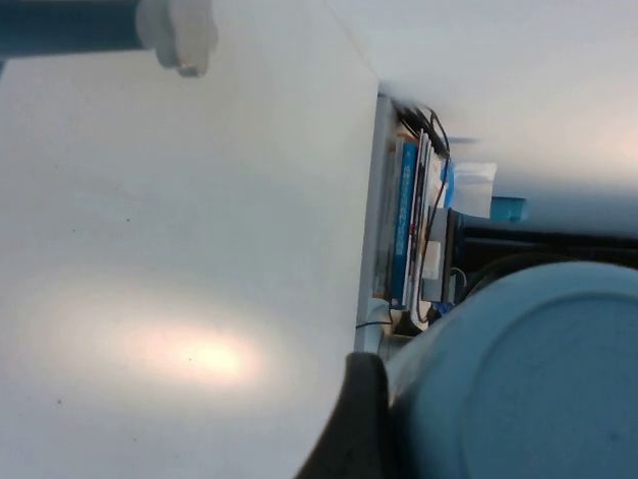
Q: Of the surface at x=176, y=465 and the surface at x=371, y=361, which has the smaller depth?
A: surface at x=371, y=361
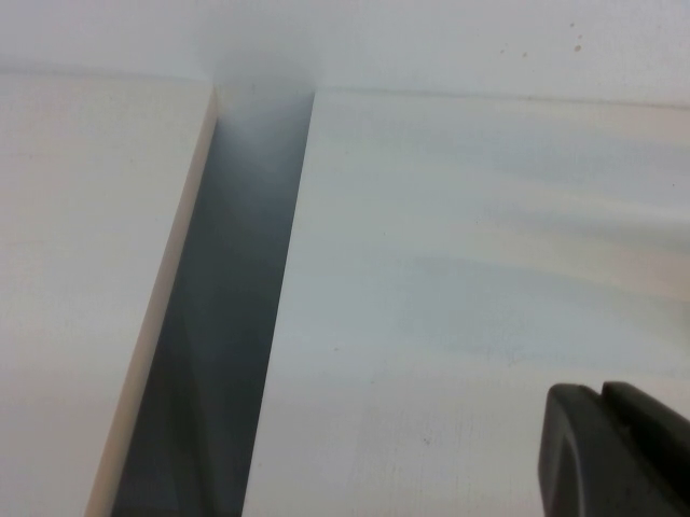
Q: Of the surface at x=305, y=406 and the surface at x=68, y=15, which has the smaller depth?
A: surface at x=305, y=406
